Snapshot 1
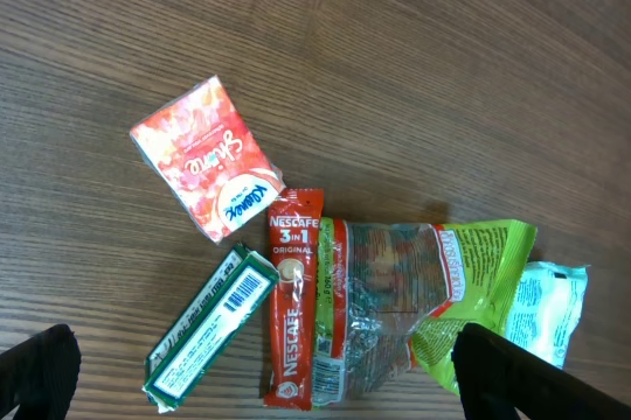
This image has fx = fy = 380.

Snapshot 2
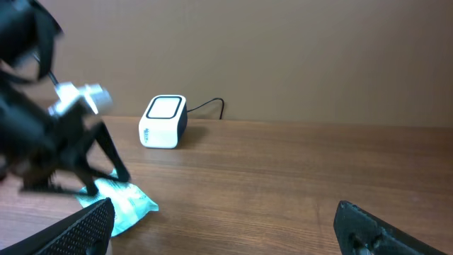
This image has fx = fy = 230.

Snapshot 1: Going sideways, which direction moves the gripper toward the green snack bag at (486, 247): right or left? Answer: right
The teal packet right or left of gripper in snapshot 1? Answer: left
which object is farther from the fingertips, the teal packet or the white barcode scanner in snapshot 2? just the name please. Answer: white barcode scanner
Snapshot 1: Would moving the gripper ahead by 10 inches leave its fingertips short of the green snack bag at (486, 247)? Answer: no
